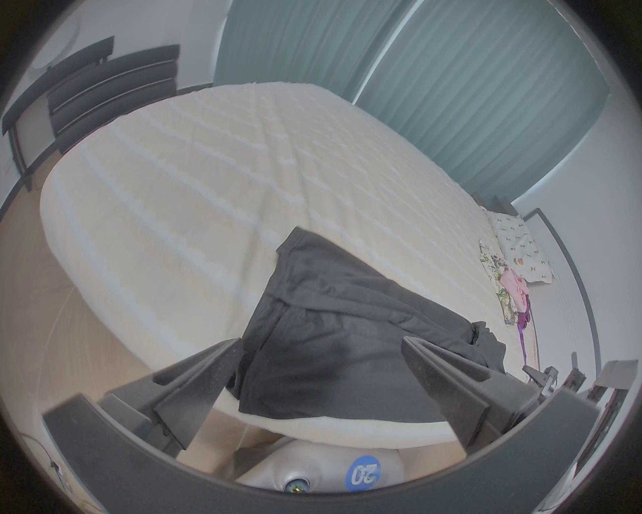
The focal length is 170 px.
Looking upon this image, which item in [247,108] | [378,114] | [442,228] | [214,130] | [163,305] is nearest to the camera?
[163,305]

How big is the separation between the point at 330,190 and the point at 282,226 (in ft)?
0.440

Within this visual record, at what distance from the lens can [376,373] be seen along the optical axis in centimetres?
16.3

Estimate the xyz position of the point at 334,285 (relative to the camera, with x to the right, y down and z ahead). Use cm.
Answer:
(1.7, 3.3, 20.0)

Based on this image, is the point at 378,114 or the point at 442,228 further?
the point at 378,114

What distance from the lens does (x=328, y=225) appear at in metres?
0.262

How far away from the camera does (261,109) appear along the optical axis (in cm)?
38.2

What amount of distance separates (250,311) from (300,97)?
0.846 m

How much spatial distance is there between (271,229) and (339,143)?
0.379m

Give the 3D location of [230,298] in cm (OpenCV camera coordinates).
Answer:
(-9.0, 4.1, 15.9)

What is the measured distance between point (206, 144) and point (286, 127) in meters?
0.212

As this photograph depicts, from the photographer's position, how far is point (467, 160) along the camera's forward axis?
3.666 feet

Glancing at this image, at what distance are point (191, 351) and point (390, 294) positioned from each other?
242mm

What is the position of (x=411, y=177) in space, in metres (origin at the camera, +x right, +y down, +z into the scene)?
(0.331, -0.289, 0.552)

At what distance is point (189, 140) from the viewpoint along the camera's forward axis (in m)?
0.233

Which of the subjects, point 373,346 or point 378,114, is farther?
point 378,114

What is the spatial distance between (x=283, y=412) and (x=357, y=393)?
0.251ft

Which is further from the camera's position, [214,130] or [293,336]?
[214,130]

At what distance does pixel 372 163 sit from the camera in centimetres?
45.3

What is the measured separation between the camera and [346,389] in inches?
5.78

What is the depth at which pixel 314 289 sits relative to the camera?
0.622ft

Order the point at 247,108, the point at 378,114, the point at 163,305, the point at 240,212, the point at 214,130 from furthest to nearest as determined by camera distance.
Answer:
the point at 378,114, the point at 247,108, the point at 214,130, the point at 240,212, the point at 163,305

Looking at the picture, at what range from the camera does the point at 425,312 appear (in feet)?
0.794
